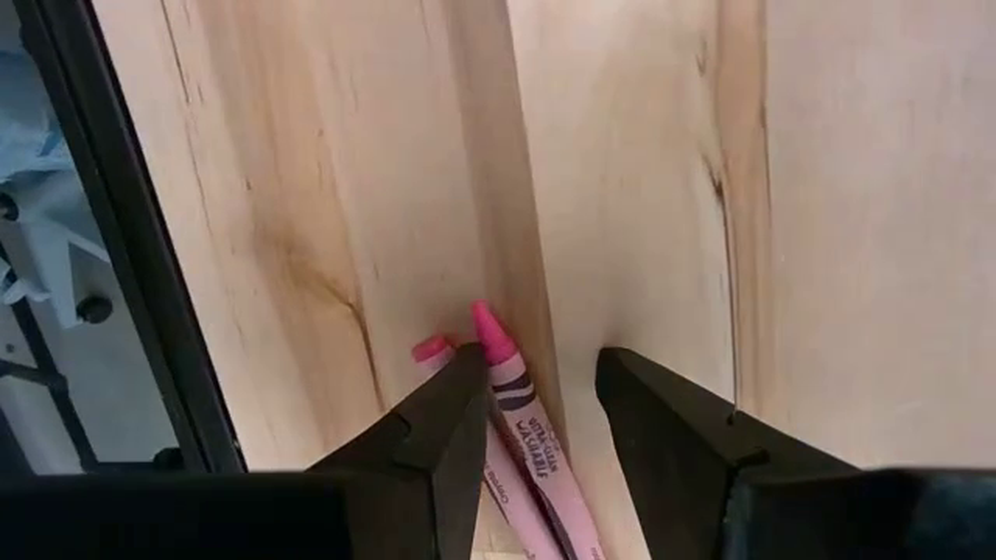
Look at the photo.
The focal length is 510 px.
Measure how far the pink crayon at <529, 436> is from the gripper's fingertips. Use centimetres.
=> 1.6 centimetres
